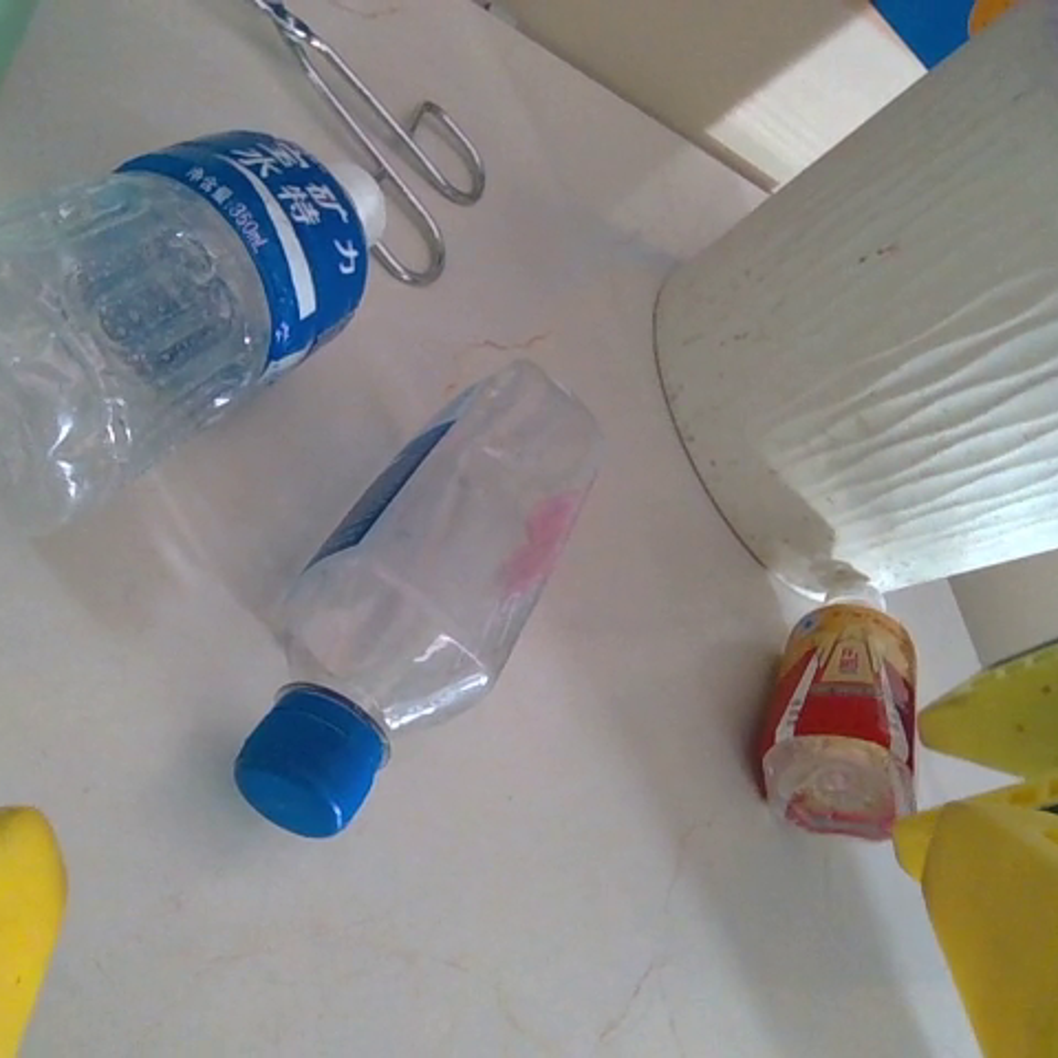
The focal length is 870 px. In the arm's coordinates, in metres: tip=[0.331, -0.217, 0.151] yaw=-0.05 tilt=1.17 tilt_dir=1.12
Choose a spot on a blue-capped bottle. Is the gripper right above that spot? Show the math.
Blue-capped bottle: at (422, 578)
Spot straight below the gripper: (54, 951)
Error right in the image ≈ 0.052 m
Error up in the image ≈ 0.086 m
Image right, in the arm's axes = (cos(yaw), sin(yaw)) = (cos(-0.05), sin(-0.05)) = (0.999, -0.050)
Image up, in the arm's axes = (-sin(yaw), cos(yaw)) = (0.050, 0.999)
Move = error right × image right + error up × image up = 0.052 × (0.999, -0.050) + 0.086 × (0.050, 0.999) = (0.056, 0.083) m
New position = tip + move = (0.331, -0.217) + (0.056, 0.083) = (0.387, -0.134) m
Distance to move = √(0.056² + 0.083²) = 0.100 m
Lined up (within 0.02 m)? 0.100 ≥ 0.02, so no
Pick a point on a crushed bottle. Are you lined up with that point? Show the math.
Crushed bottle: at (80, 309)
Spot straight below the gripper: (54, 951)
Error right in the image ≈ -0.044 m (measured in the arm's xy plane; from this camera angle, the point appears right of the landing spot)
Error up in the image ≈ 0.105 m
Image right, in the arm's axes = (cos(yaw), sin(yaw)) = (cos(-0.05), sin(-0.05)) = (0.999, -0.050)
Image up, in the arm's axes = (-sin(yaw), cos(yaw)) = (0.050, 0.999)
Move = error right × image right + error up × image up = -0.044 × (0.999, -0.050) + 0.105 × (0.050, 0.999) = (-0.039, 0.107) m
New position = tip + move = (0.331, -0.217) + (-0.039, 0.107) = (0.292, -0.110) m
Distance to move = √((-0.039)² + 0.107²) = 0.114 m
Lined up (within 0.02 m)? 0.114 ≥ 0.02, so no
